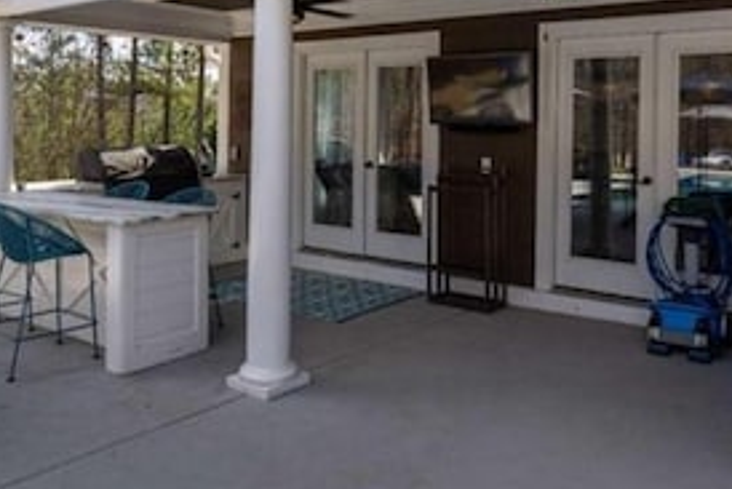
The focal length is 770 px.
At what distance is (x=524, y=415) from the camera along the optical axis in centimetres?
422

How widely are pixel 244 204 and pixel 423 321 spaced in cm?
327

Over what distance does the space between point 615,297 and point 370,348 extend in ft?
6.76

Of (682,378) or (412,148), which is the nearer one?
(682,378)

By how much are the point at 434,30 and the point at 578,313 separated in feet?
9.17

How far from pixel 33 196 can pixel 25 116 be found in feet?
24.5

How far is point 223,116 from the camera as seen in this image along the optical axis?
8879mm

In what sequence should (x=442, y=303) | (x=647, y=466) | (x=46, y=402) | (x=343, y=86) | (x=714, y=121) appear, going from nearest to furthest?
(x=647, y=466)
(x=46, y=402)
(x=714, y=121)
(x=442, y=303)
(x=343, y=86)

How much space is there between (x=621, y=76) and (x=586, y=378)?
249 centimetres

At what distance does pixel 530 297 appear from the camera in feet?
21.3

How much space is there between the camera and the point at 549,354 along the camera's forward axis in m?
5.24

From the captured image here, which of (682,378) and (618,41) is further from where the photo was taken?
(618,41)

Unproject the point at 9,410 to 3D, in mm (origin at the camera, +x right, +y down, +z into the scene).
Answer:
(-1918, 859, 4477)

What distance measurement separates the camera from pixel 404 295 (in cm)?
695

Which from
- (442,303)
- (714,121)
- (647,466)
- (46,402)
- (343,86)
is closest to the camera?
(647,466)

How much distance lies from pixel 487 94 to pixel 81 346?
12.1ft

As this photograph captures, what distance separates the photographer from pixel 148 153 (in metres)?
7.96

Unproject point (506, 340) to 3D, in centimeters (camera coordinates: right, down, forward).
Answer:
(101, 65, 556)

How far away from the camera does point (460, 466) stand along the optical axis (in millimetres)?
3658

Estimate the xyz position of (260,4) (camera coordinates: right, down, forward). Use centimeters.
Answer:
(-61, -141, 437)

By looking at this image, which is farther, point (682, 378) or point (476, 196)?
point (476, 196)

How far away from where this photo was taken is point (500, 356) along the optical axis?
5.20 meters

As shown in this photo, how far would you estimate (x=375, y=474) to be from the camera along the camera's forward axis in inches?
142
